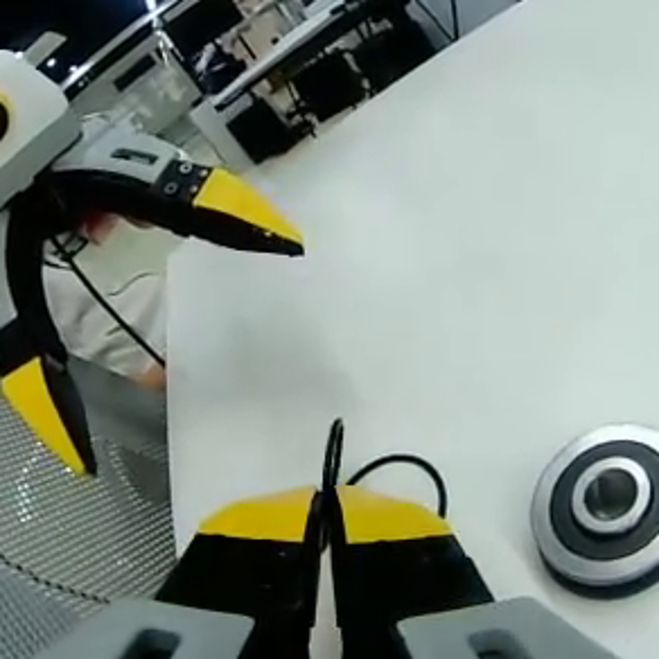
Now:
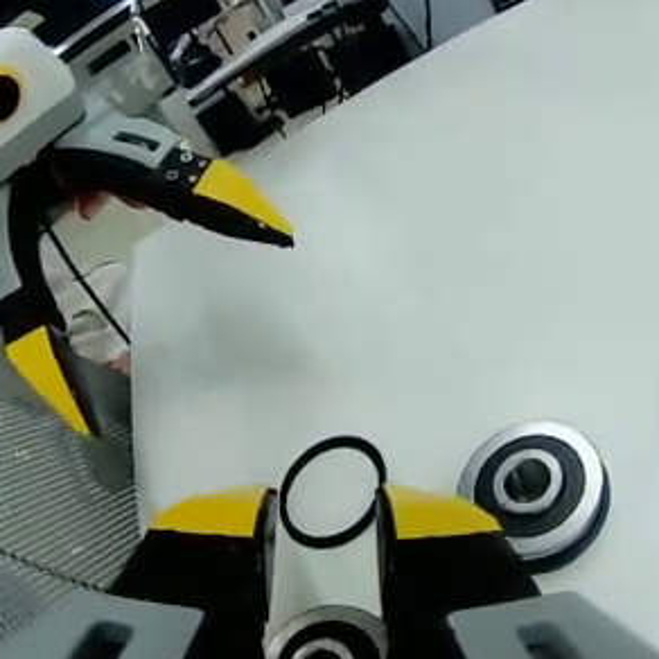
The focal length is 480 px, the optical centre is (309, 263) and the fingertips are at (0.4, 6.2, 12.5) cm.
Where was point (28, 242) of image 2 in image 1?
[27, 269]
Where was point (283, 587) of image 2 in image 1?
[329, 595]
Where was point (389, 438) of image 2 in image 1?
[441, 451]
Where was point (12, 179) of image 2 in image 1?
[9, 205]
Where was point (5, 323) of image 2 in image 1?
[1, 355]
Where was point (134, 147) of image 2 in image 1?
[132, 163]
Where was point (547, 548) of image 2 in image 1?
[632, 571]
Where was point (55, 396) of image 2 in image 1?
[47, 432]
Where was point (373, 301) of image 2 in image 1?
[410, 304]
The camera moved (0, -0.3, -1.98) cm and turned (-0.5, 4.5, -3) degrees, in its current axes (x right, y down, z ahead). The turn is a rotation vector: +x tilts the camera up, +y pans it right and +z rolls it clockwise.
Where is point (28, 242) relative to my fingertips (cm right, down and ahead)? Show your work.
Same point in image 1: (27, 269)
Lens distortion: too large to triangulate
Estimated depth ~ 19.5 cm
Right of the camera ~ -13.0 cm
Down from the camera ~ -1.0 cm
Offset = (right, down, depth) - fingertips = (-13.0, -1.0, 19.5) - (0.4, 6.2, 12.5) = (-13.4, -7.2, 7.0) cm
Between the fingers? no
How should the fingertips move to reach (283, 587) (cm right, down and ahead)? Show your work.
Same point in image 1: (329, 595)
Lens distortion: too large to triangulate
Estimated depth ~ 13.7 cm
Right of the camera ~ -0.9 cm
Down from the camera ~ 11.1 cm
Offset = (right, down, depth) - fingertips = (-0.9, 11.1, 13.7) - (0.4, 6.2, 12.5) = (-1.3, 4.9, 1.2) cm
Between the fingers? no
